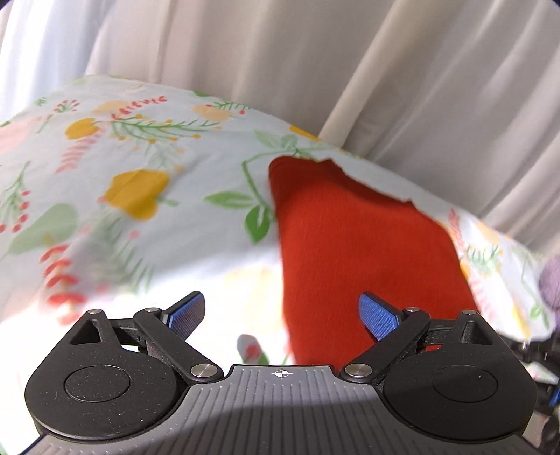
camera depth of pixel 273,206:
0.296 m
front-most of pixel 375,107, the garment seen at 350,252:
The garment seen at 350,252
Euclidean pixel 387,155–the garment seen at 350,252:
0.397 m
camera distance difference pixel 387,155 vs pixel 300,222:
0.301 m
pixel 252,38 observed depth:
0.367 m
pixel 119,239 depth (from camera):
0.200 m
